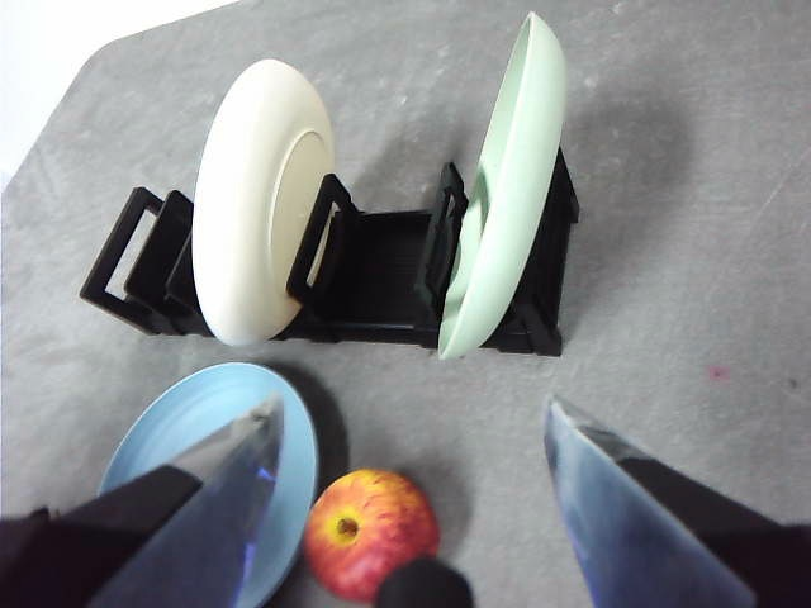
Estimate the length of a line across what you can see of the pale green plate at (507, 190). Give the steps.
Actual size ≈ 16.4 cm
Edge pixels: (463, 355), (554, 33)
Apparent size = sqrt((554 - 463)^2 + (355 - 33)^2) = 335 px
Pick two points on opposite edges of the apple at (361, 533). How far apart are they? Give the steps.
Actual size ≈ 7.2 cm
Edge pixels: (311, 570), (420, 491)
Apparent size = sqrt((420 - 311)^2 + (570 - 491)^2) = 135 px
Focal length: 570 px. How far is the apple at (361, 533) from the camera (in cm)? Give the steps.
Depth = focal length * actual size / apparent size = 570 * 7.2 / 135 = 30.4 cm
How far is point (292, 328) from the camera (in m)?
0.45
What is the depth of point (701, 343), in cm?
34.0
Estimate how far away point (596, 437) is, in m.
0.09
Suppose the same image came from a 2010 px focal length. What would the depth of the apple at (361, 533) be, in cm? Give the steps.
Depth = focal length * actual size / apparent size = 2010 * 7.2 / 135 = 107.2 cm
